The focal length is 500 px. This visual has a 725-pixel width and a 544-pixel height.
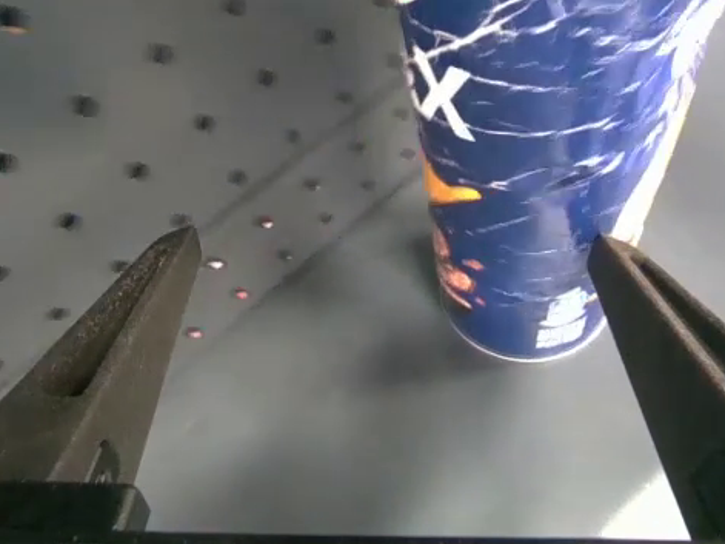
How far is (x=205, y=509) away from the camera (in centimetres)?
17.7

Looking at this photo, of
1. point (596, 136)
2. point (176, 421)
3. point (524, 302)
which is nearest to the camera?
point (596, 136)

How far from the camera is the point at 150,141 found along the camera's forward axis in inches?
5.72

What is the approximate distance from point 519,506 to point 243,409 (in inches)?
4.12

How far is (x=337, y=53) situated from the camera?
6.68 inches

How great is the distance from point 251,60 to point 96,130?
0.161 feet

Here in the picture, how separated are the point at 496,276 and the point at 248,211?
93mm

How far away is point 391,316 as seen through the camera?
206 millimetres

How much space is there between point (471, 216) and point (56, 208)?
0.376ft

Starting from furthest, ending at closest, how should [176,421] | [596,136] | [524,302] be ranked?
1. [176,421]
2. [524,302]
3. [596,136]

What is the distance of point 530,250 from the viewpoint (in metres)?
0.134

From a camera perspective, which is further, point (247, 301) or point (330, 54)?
point (247, 301)

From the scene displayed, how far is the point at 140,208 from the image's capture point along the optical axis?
6.15 inches

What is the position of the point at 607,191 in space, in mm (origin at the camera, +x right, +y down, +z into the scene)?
(57, -19, 118)

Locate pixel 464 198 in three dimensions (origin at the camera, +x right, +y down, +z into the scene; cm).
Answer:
(2.6, -1.9, 13.0)

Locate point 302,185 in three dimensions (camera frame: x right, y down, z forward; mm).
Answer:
(-23, -33, 196)

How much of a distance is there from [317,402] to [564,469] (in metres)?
0.089

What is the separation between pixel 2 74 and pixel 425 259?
15.7 cm

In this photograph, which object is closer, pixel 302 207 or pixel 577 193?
pixel 577 193

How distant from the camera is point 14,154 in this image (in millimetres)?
124

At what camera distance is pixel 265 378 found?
7.88 inches

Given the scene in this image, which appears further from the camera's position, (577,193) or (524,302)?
(524,302)

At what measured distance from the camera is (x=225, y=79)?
149 mm
